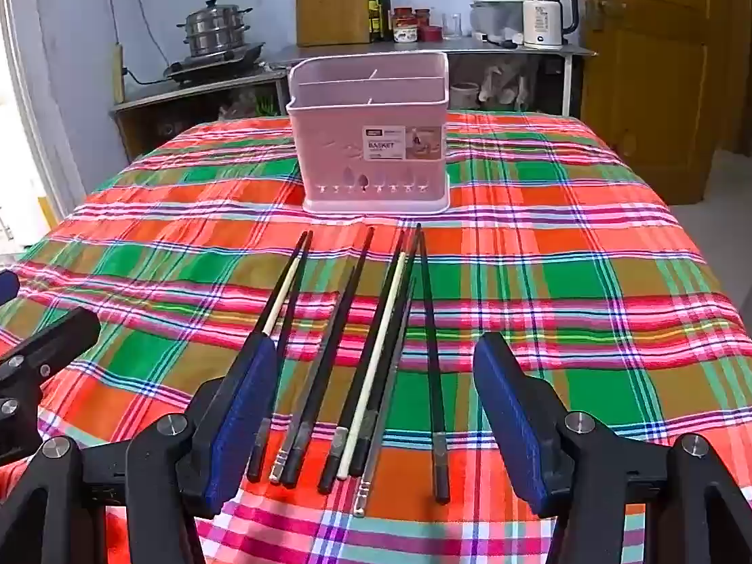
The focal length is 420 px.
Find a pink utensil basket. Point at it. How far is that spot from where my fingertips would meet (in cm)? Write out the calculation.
Where the fingertips would meet: pixel (374, 352), depth ≈ 12.9 cm
Pink utensil basket: pixel (368, 116), depth ≈ 35.6 cm
Ahead = object depth − fingertip depth = 35.6 − 12.9 = 22.7 cm
Right of the fingertips ≈ -0.3 cm
Down from the fingertips ≈ -14.2 cm
Straight-line distance = √(ahead² + right² + down²) = √(22.7² + (-0.3)² + (-14.2)²) = 26.8 cm
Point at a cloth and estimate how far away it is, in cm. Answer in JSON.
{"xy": [552, 248], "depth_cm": 32.5}
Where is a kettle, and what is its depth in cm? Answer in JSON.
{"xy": [545, 24], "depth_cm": 122.9}
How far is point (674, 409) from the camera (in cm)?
17.8
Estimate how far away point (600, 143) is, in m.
0.52
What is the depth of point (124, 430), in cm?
20.6
